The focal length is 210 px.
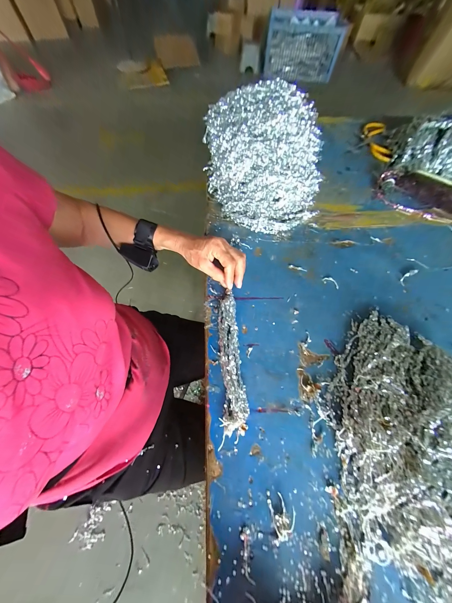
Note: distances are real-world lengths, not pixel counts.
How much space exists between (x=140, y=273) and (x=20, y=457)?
1.246 metres

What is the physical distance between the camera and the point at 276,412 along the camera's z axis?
29.0cm

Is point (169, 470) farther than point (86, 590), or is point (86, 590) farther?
point (86, 590)

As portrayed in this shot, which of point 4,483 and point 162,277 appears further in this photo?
point 162,277

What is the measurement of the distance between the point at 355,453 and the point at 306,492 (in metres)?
0.077

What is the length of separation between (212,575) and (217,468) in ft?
0.295

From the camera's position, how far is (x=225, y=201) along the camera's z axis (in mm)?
454

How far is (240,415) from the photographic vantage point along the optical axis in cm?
27.3

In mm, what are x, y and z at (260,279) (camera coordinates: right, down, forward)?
(65, -42, 392)

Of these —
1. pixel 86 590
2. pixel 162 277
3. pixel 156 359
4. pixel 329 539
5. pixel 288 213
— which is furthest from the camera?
pixel 162 277

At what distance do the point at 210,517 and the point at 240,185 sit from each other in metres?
0.523

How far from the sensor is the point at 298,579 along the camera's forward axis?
0.218 meters

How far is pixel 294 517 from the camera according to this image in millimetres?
238

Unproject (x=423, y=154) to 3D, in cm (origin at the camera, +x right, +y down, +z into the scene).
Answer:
(47.0, -35.0, 49.1)

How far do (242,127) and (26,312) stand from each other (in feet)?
1.372

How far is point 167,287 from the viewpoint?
1.348m

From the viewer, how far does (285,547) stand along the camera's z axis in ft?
0.751

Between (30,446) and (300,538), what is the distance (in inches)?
11.53

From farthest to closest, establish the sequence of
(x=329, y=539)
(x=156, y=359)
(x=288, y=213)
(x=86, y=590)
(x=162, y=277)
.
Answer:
(x=162, y=277) > (x=86, y=590) > (x=288, y=213) > (x=156, y=359) > (x=329, y=539)

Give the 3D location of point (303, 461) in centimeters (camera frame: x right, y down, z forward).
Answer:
(9.9, 20.5, 26.4)

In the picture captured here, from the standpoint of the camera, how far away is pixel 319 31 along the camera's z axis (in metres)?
1.654

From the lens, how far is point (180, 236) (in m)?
0.365

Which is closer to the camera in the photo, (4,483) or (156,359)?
(4,483)
